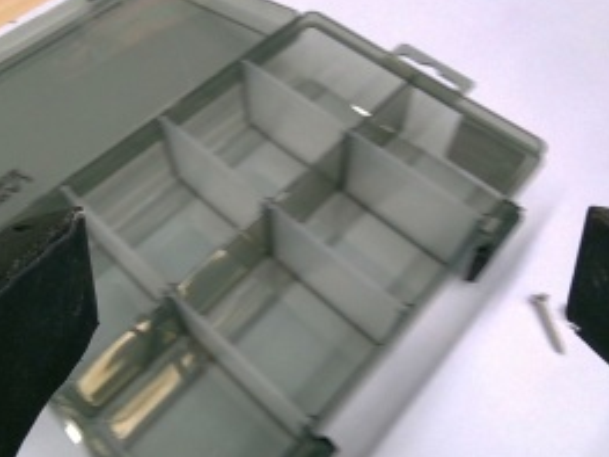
How much distance lies between the grey box at column 269, row 260 and pixel column 596, row 421, point to point (millimetres)? Number only.
Answer: 143
How much distance lies between pixel column 336, row 168 and pixel column 281, row 228, point to point (millimetres)? Number only.
Answer: 47
How much distance lies between pixel column 545, row 425 and pixel column 482, row 446, point to point (millimetres)? Number only.
Answer: 26
How much distance lies between pixel column 79, row 86 and pixel column 33, row 107, point to point (millimetres)? Number only.
Answer: 26
Depth ordering question: pixel column 79, row 86 in front of the grey box at column 269, row 260 relative to the camera? Yes or no?
Answer: no
